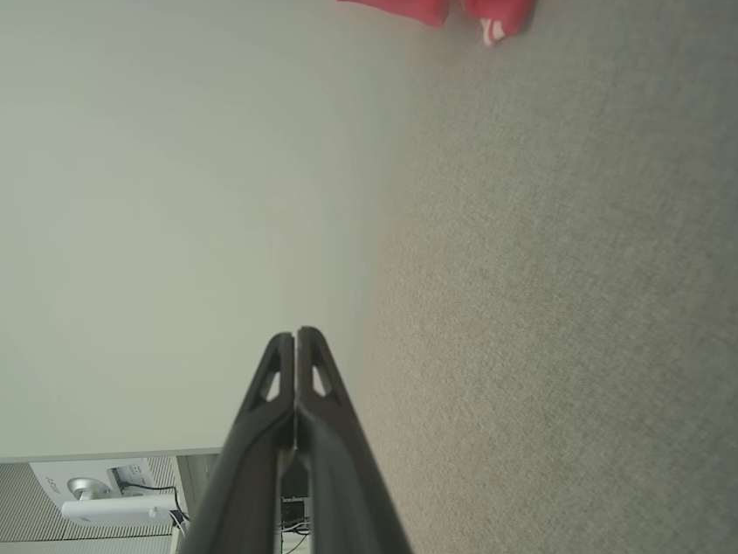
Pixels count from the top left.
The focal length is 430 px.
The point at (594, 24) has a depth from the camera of 0.182m.
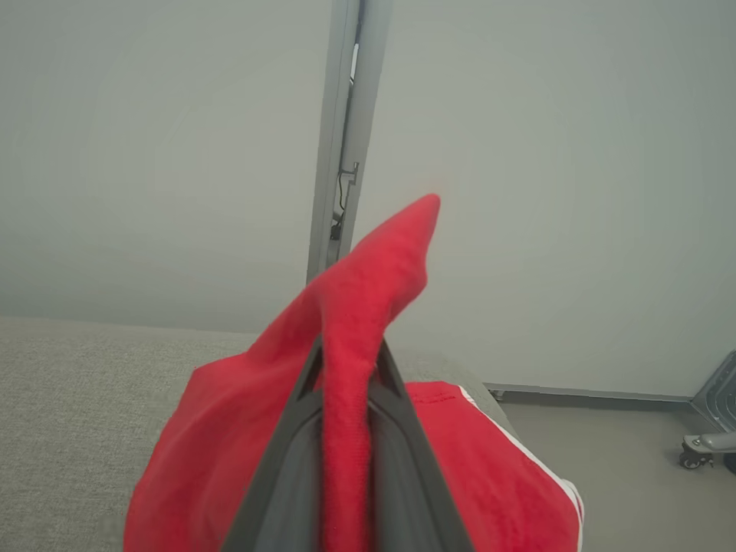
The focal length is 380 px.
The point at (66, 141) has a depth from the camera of 0.522m.
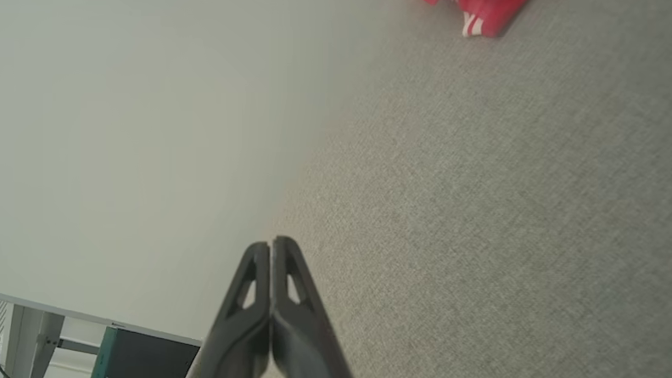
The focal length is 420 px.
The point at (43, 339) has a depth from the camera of 1.160m.
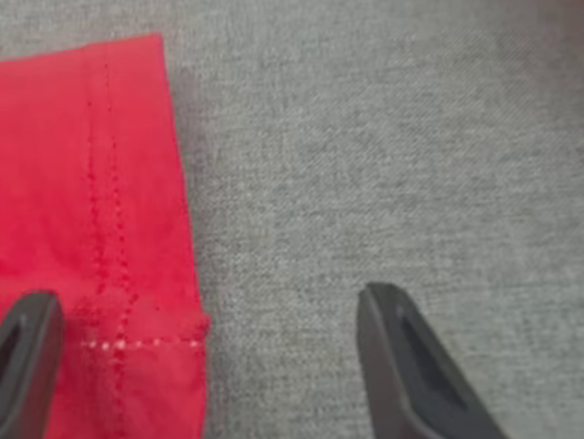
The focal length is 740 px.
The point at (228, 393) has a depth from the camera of 0.130m.
